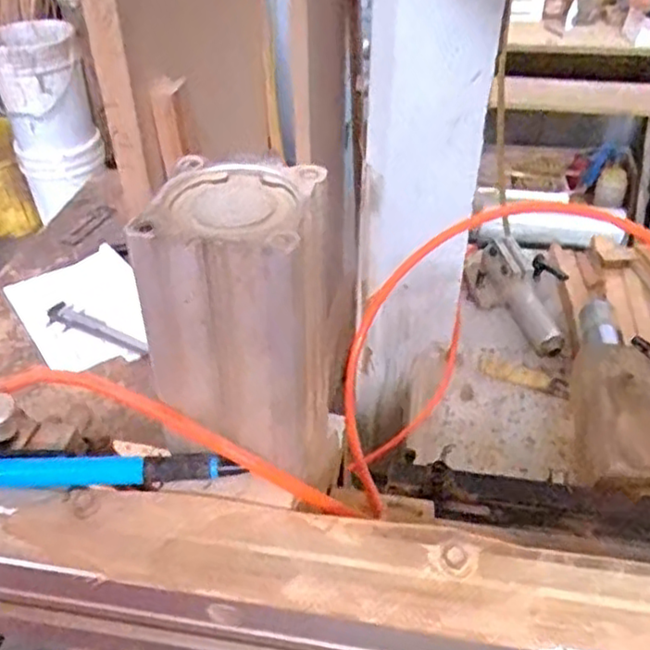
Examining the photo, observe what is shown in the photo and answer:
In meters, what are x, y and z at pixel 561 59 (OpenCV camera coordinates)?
(0.796, -0.893, 2.374)

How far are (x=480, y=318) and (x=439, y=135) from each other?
1.015 feet

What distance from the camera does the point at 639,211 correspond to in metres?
2.597

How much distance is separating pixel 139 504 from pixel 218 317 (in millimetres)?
93

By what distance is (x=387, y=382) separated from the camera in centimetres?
97.1

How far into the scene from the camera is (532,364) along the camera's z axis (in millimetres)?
888

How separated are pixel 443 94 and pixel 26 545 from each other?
59.8 centimetres

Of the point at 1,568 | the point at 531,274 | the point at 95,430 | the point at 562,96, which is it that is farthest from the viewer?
the point at 562,96

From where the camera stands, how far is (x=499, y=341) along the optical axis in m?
0.940

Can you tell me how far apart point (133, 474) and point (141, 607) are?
56 millimetres

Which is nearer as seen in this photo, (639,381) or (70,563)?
(70,563)

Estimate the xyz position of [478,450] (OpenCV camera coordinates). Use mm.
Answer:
(171, 140, 784)

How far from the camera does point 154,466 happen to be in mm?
316

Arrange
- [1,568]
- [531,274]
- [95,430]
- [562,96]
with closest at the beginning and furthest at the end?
[1,568] → [95,430] → [531,274] → [562,96]

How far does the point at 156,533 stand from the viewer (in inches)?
11.50

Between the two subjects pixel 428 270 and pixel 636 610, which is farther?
pixel 428 270

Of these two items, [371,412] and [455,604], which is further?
[371,412]

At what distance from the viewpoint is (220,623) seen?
299 millimetres

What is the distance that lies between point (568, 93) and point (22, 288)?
201.1 centimetres

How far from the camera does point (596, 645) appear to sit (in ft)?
0.860

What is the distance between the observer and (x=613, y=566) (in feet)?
0.926

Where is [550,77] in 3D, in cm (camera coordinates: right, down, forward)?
(77.8, -85.4, 243.2)

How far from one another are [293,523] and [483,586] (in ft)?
0.263
